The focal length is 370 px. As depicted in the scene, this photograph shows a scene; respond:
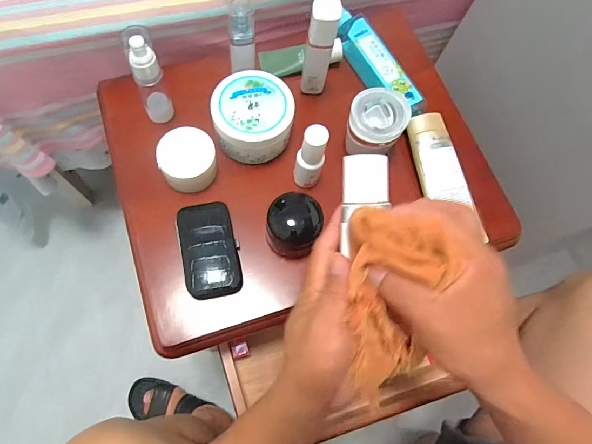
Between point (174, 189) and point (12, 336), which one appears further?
point (12, 336)

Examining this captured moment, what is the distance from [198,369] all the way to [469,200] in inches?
28.23

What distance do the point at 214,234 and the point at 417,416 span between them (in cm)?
70.0

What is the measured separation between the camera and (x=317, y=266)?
320 millimetres

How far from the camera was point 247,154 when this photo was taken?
0.442 meters

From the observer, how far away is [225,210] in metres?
0.430

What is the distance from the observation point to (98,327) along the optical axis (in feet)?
2.811

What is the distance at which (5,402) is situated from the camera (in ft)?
2.441

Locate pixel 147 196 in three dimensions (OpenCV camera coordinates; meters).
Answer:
(-0.177, -0.030, 0.428)

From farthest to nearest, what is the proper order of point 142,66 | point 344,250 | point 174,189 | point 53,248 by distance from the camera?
point 53,248 > point 174,189 > point 142,66 > point 344,250

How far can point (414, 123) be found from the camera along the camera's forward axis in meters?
0.490

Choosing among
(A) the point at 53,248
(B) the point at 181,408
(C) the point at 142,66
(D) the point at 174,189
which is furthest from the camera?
(A) the point at 53,248

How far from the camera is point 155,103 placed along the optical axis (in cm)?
46.1

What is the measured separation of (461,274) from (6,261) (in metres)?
1.039

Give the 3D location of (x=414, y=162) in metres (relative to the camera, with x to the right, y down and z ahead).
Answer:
(0.145, -0.074, 0.484)

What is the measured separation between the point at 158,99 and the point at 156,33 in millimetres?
125

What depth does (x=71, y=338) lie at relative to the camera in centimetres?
81.5

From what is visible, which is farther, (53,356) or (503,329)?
(53,356)

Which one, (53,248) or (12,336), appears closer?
(12,336)

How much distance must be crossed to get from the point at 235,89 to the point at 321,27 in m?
0.114

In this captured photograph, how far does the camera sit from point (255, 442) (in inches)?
11.28

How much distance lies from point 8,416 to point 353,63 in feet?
3.167

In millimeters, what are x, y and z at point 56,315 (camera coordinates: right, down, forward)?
(-568, 223, 829)
